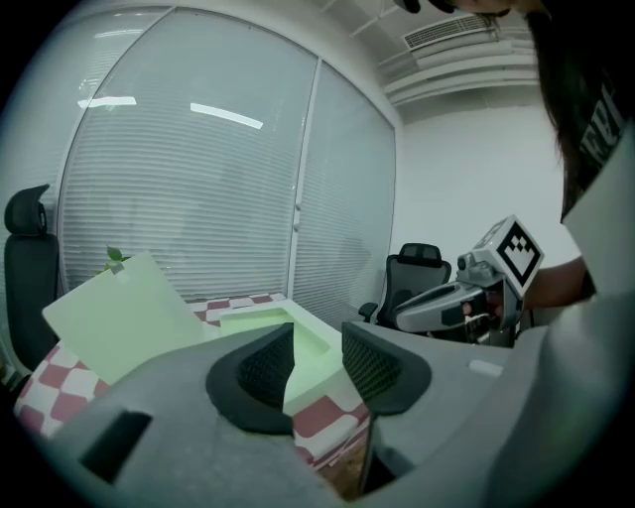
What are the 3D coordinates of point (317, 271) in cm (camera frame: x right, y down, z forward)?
(-0.9, 11.8, 88.5)

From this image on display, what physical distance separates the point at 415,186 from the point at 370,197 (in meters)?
0.703

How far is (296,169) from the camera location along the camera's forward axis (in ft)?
2.332

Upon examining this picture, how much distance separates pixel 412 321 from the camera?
142mm

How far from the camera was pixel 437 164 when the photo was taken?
120.7 centimetres

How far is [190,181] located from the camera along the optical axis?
43.1cm

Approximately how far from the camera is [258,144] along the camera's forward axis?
571 mm

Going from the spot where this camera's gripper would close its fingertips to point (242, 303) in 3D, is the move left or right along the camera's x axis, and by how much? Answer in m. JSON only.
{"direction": "left", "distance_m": 0.313}

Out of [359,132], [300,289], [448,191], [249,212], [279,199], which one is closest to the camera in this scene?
[249,212]

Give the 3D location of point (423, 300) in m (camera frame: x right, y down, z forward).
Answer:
(0.150, 0.070, 0.184)

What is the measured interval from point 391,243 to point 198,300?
5.127 ft

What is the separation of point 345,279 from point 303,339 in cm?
77.4

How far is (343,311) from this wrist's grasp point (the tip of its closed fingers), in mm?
1096

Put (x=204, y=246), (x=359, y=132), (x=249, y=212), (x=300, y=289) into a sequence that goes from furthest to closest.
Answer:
(x=359, y=132) → (x=300, y=289) → (x=249, y=212) → (x=204, y=246)

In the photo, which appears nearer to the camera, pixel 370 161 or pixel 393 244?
pixel 370 161

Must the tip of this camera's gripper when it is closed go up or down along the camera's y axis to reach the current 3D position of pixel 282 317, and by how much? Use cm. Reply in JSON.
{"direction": "down", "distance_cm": 14.9}

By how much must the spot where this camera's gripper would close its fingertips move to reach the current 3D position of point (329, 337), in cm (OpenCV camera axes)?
(1.8, 14.8, 21.0)

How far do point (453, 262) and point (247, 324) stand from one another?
63.51 inches

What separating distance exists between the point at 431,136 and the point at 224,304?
7.801 ft

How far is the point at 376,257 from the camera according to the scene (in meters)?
1.293

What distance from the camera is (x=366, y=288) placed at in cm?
126.4

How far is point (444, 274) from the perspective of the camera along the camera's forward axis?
943mm

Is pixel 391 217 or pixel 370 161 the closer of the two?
pixel 370 161

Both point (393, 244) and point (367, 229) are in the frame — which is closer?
point (367, 229)

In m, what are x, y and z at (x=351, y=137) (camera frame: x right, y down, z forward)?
(0.241, -0.832, 0.921)

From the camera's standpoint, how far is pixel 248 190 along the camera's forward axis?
0.588m

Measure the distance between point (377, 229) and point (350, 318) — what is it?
80.1 centimetres
